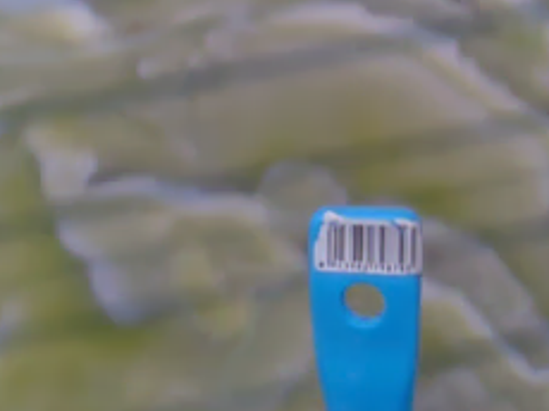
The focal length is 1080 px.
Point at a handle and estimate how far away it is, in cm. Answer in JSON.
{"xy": [366, 347], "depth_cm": 15.6}
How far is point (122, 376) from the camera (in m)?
0.396
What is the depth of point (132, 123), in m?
0.396
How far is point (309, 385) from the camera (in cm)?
39.5
